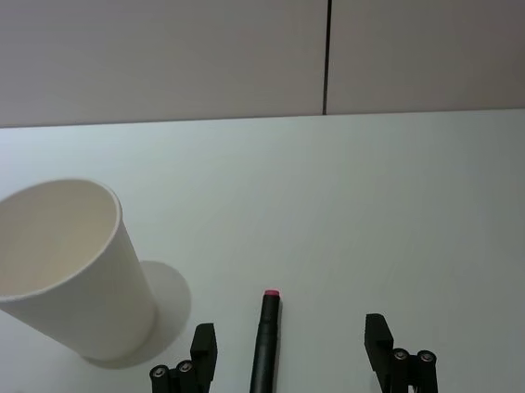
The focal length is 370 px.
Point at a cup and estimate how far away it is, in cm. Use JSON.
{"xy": [93, 297], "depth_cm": 20.6}
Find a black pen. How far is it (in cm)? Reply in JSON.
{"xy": [266, 343], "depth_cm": 26.9}
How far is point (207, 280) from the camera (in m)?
0.321
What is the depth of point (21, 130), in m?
0.481
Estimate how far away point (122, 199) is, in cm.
38.7
